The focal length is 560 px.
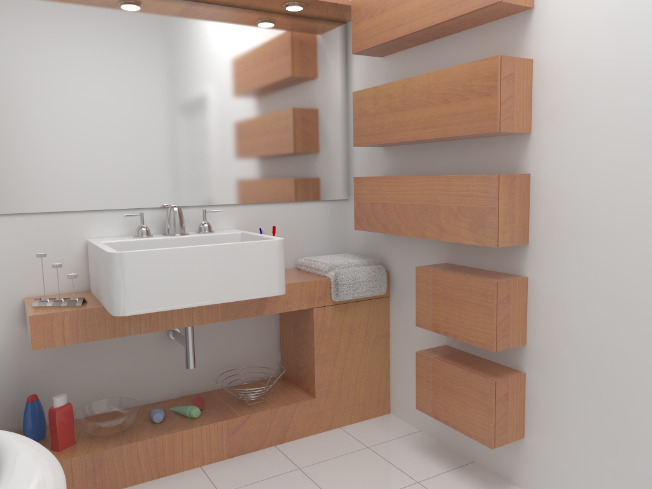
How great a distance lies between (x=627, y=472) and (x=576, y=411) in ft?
0.73

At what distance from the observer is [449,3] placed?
1.99 metres

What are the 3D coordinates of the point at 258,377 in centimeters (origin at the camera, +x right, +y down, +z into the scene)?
(-32, 62, 264)

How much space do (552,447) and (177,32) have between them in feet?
7.23

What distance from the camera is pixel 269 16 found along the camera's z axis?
2636 mm

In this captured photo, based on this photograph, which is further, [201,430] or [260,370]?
[260,370]

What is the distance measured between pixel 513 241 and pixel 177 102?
152 centimetres

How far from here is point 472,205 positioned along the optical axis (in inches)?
77.5

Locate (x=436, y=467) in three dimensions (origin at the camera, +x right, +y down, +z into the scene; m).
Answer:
(0.44, 0.89, 2.26)

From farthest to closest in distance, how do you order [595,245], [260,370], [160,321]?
[260,370] → [160,321] → [595,245]

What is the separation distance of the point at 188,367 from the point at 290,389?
0.54m

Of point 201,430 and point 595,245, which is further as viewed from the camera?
point 201,430

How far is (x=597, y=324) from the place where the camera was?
1768 millimetres

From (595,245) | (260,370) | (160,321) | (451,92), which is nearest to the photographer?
(595,245)

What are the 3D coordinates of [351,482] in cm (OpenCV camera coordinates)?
(10, 91, 215)

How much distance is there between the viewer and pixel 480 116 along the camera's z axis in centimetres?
190

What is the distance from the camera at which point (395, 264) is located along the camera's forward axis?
8.68 ft

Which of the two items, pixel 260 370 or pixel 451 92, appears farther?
pixel 260 370

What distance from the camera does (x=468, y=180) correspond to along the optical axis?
197 centimetres

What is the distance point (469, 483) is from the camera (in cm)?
213

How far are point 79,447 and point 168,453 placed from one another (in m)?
0.33

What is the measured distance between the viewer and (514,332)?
1.98 metres

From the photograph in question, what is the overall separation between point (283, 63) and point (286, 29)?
0.16 meters
